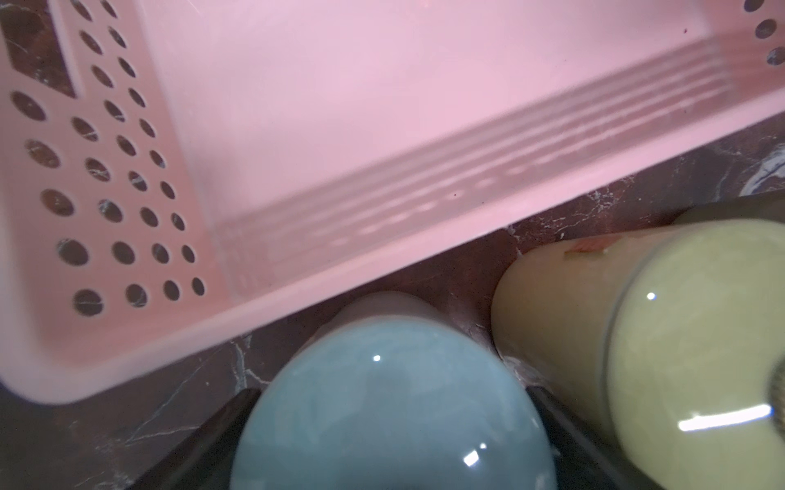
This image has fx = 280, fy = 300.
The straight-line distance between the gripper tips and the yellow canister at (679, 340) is 3.2 inches.
